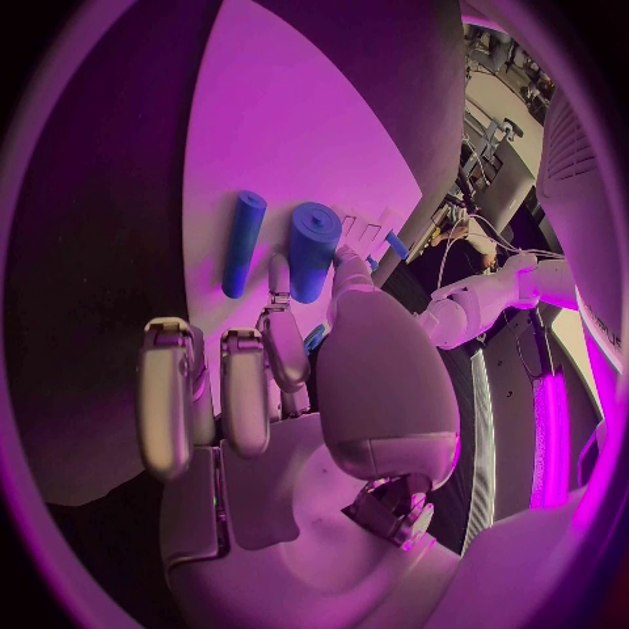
Find which of the fat cylinder seen at (x=313, y=253) and the point at (x=304, y=167) lies farther from the camera.
(A) the point at (x=304, y=167)
(B) the fat cylinder seen at (x=313, y=253)
=> (B) the fat cylinder seen at (x=313, y=253)
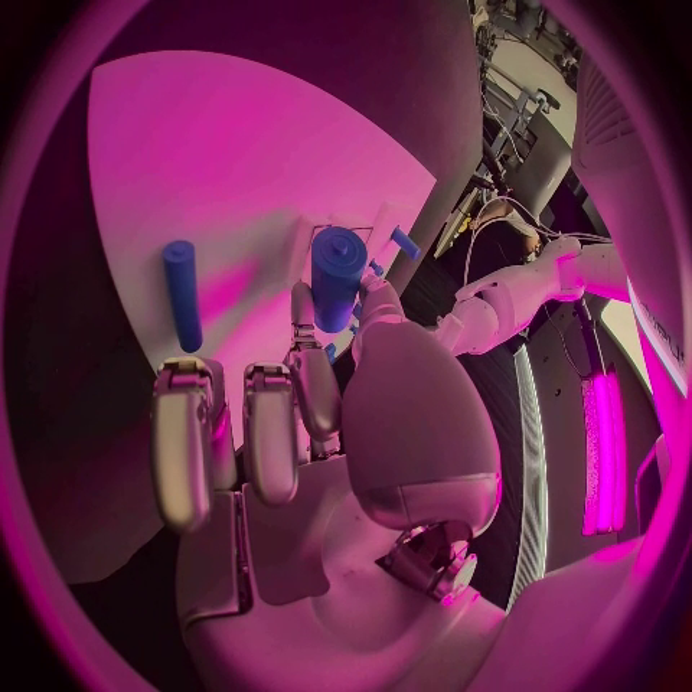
Find which of the point at (x=276, y=316) and the point at (x=500, y=294) lies farther from the camera.
(A) the point at (x=276, y=316)
(B) the point at (x=500, y=294)
=> (B) the point at (x=500, y=294)
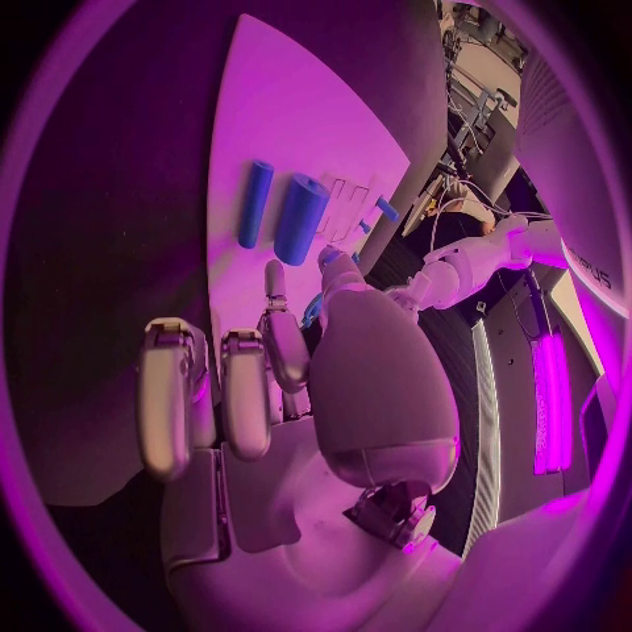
Find which of the cylinder seen at (x=299, y=217) and the point at (x=263, y=195) lies farther from the camera.
(A) the point at (x=263, y=195)
(B) the cylinder seen at (x=299, y=217)
=> (B) the cylinder seen at (x=299, y=217)
